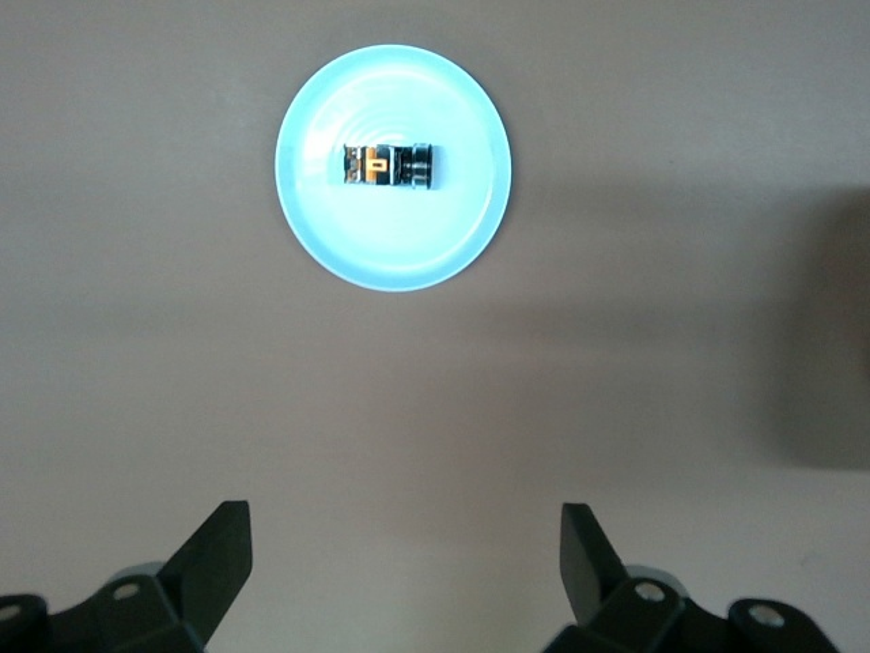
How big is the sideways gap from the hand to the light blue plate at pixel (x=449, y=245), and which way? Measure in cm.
2 cm right, roughly.
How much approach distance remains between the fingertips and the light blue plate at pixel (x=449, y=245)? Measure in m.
0.28 m ahead.
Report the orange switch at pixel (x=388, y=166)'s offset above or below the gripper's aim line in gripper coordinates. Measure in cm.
You'd move 16 cm up.
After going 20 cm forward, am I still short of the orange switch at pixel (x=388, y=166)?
yes
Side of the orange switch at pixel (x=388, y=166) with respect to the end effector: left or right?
Left, judging by the image.
